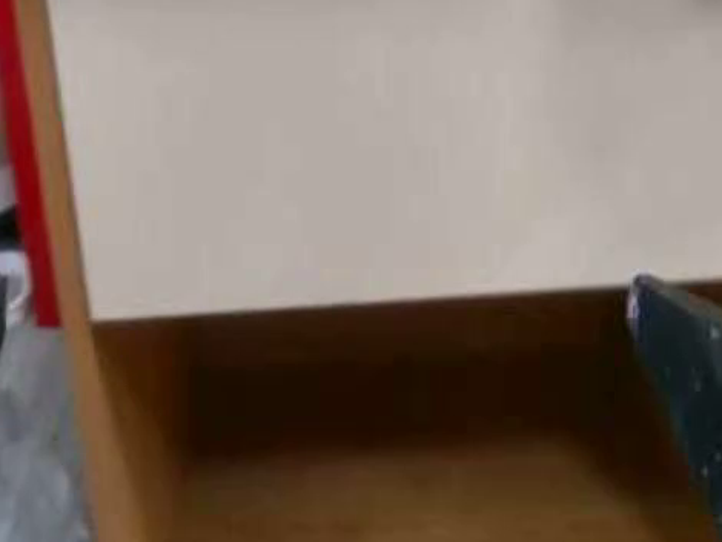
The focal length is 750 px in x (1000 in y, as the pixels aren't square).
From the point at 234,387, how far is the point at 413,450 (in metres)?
0.160

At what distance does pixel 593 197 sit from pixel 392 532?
0.890ft

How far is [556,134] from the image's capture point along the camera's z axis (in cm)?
31.1

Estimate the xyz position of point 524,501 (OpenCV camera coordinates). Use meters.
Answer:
(0.114, 0.124, 0.559)

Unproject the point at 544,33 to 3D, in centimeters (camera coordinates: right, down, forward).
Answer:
(6.7, -6.7, 29.5)

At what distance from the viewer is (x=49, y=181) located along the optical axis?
296 millimetres

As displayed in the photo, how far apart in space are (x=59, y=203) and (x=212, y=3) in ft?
0.299

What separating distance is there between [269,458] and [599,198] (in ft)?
1.091

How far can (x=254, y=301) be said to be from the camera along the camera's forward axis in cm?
32.4

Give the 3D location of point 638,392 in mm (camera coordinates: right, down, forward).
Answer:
(223, 75, 655)

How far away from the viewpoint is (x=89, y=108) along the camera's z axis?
284mm

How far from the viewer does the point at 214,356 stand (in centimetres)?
66.1

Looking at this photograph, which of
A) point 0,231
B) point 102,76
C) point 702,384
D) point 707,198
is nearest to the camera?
point 702,384

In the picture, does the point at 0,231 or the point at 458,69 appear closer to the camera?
the point at 458,69

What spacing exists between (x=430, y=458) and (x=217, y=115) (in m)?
0.350

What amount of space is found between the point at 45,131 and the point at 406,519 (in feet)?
1.133

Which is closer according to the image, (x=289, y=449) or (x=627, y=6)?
(x=627, y=6)

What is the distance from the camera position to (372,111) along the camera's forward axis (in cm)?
29.9

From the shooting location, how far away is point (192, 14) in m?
0.277

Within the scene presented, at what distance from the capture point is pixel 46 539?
1.417ft

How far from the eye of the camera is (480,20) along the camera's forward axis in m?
0.291

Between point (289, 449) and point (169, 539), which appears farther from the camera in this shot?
point (289, 449)

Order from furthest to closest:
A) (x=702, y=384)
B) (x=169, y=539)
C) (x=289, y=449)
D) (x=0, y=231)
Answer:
(x=0, y=231)
(x=289, y=449)
(x=169, y=539)
(x=702, y=384)
